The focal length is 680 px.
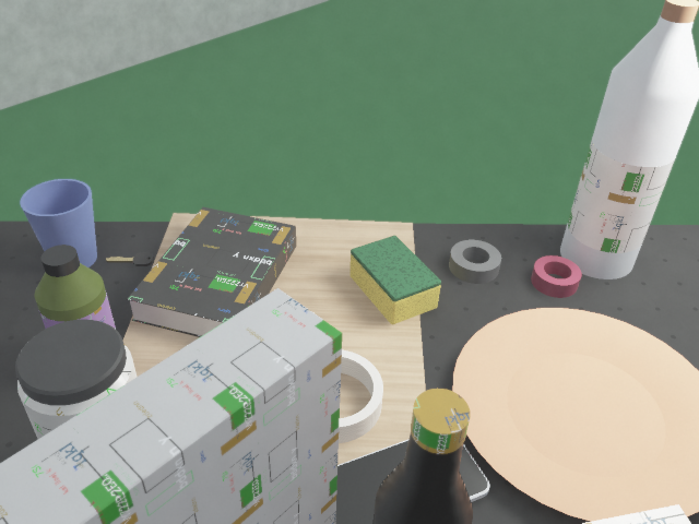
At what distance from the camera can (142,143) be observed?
2.670m

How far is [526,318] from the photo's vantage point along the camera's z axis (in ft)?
2.378

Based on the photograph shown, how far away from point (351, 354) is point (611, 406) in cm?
25.5

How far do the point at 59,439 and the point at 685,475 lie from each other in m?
0.517

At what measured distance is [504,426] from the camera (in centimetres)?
62.3

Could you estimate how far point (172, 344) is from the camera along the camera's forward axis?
69.9cm

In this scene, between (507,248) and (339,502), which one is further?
(507,248)

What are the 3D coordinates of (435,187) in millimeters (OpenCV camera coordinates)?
(316, -276, 2491)

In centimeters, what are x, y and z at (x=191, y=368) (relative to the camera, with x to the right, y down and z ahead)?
(-7.9, 5.3, 33.6)

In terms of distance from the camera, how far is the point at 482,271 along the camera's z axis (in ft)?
2.555

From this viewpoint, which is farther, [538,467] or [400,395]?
[400,395]

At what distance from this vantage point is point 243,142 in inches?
106.37

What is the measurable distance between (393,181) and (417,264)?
1.790 meters

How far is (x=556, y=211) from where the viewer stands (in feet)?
7.857

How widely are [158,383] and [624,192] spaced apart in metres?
0.574

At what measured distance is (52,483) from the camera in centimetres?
28.5

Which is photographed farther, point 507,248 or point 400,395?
point 507,248
